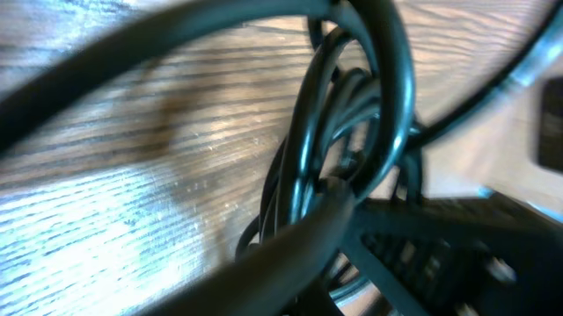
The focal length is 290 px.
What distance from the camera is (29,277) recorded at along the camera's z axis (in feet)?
0.292

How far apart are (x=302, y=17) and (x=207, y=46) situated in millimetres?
50

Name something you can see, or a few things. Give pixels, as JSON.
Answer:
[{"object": "cables", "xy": [308, 158]}]

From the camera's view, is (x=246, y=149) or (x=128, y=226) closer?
(x=128, y=226)

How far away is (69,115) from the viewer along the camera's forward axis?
0.082 meters

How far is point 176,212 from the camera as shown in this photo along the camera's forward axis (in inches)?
4.69

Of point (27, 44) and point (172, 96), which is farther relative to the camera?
point (172, 96)

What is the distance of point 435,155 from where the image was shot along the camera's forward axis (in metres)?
0.365

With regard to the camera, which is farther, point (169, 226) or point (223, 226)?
point (223, 226)

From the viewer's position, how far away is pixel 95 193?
9.4cm

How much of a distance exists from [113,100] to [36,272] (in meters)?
0.060

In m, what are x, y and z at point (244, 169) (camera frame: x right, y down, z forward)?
(-0.018, 0.005, 0.138)

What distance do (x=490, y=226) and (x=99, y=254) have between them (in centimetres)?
14.1

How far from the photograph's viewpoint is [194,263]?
0.448 ft

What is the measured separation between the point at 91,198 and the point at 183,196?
0.033 meters

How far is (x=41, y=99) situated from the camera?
74mm

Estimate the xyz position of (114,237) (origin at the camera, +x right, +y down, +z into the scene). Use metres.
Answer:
(-0.061, 0.029, 0.104)

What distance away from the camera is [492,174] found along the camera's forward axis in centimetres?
81.8
